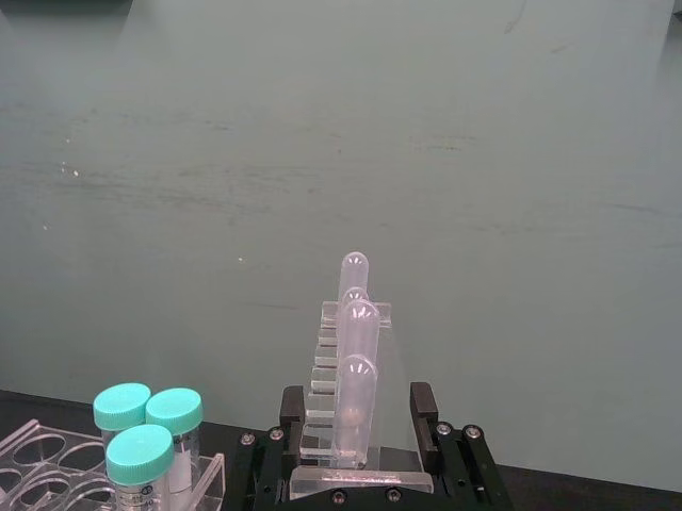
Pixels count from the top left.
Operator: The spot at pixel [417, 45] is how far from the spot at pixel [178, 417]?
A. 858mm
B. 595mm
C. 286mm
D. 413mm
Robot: B
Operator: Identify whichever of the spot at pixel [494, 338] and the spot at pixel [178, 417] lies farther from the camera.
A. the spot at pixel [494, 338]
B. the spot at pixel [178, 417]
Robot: A
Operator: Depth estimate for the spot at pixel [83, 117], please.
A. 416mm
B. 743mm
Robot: B
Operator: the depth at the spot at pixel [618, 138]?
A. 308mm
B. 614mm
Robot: B
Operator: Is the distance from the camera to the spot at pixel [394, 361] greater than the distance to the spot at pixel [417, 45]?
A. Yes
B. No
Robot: A
